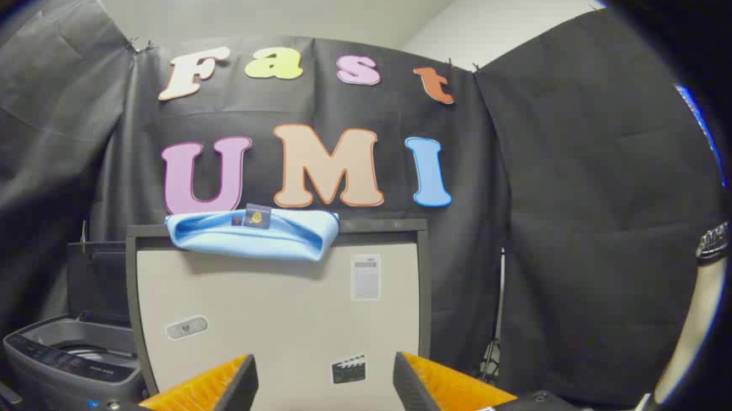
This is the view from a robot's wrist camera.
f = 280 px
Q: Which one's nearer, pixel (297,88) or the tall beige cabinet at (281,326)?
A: tall beige cabinet at (281,326)
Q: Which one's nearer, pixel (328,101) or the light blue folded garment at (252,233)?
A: light blue folded garment at (252,233)
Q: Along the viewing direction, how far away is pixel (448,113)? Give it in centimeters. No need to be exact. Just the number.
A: 90
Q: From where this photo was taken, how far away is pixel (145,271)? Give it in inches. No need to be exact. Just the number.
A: 8
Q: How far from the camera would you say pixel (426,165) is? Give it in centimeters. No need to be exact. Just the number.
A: 79
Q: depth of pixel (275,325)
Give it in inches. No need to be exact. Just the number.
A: 9
